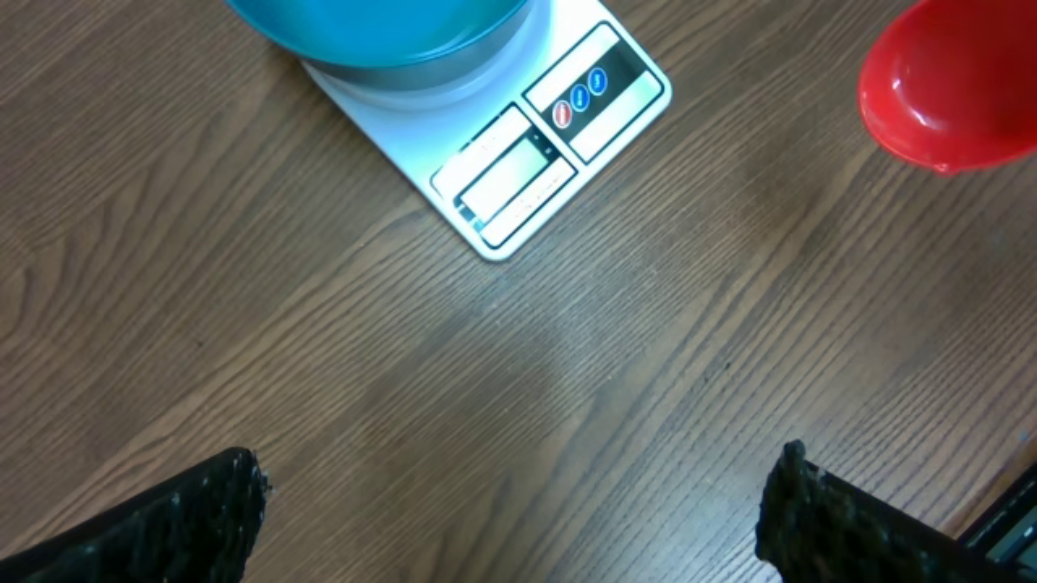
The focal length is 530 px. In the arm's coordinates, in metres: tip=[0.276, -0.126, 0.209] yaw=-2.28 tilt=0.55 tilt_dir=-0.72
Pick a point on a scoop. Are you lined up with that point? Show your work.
Scoop: pixel (950, 89)
Spot straight below the gripper: (516, 384)
Gap right in the image ≈ 0.160 m
Gap up in the image ≈ 0.119 m
Image right, in the arm's axes = (cos(yaw), sin(yaw)) = (cos(-2.28), sin(-2.28)) = (-0.651, -0.759)
Image up, in the arm's axes = (-sin(yaw), cos(yaw)) = (0.759, -0.651)
Move = gap right × image right + gap up × image up = 0.160 × (-0.651, -0.759) + 0.119 × (0.759, -0.651) = (-0.014, -0.199) m
Target = tip + move = (0.276, -0.126) + (-0.014, -0.199) = (0.262, -0.325) m
Distance to move = √((-0.014)² + (-0.199)²) = 0.199 m
Lined up (within 0.02 m)? 0.199 ≥ 0.02, so no
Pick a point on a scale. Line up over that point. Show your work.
Scale: pixel (551, 146)
Spot straight below the gripper: (516, 384)
Gap right in the image ≈ 0.019 m
Gap up in the image ≈ 0.138 m
Image right, in the arm's axes = (cos(yaw), sin(yaw)) = (cos(-2.28), sin(-2.28)) = (-0.651, -0.759)
Image up, in the arm's axes = (-sin(yaw), cos(yaw)) = (0.759, -0.651)
Move = gap right × image right + gap up × image up = 0.019 × (-0.651, -0.759) + 0.138 × (0.759, -0.651) = (0.092, -0.104) m
Target = tip + move = (0.276, -0.126) + (0.092, -0.104) = (0.368, -0.230) m
Distance to move = √(0.092² + (-0.104)²) = 0.139 m
Lined up already (within 0.02 m)? 0.139 ≥ 0.02, so no
